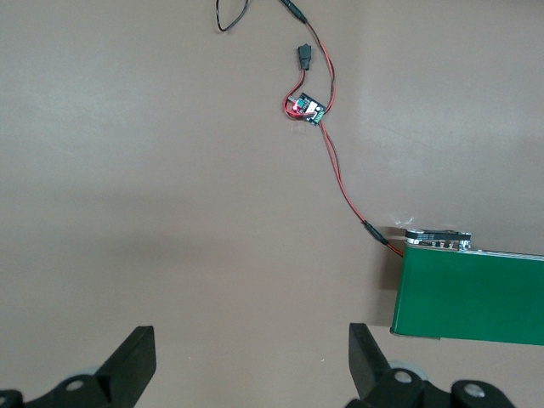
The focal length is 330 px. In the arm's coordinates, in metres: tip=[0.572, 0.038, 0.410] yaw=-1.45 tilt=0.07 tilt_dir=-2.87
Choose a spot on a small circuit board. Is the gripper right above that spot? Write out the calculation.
Small circuit board: at (306, 108)
Going straight down, the gripper lands at: (266, 205)
Offset right in the picture ≈ 0.070 m
Offset up in the picture ≈ 0.163 m
Picture right, in the arm's axes = (cos(yaw), sin(yaw)) = (cos(-1.45), sin(-1.45)) = (0.121, -0.993)
Picture up, in the arm's axes = (-sin(yaw), cos(yaw)) = (0.993, 0.121)
Move = offset right × picture right + offset up × picture up = 0.070 × (0.121, -0.993) + 0.163 × (0.993, 0.121) = (0.170, -0.050) m
Goal = tip + move = (0.572, 0.038) + (0.170, -0.050) = (0.742, -0.012) m
Length of the move = √(0.170² + (-0.050)²) = 0.177 m
Lined up (within 0.02 m)? 0.177 ≥ 0.02, so no
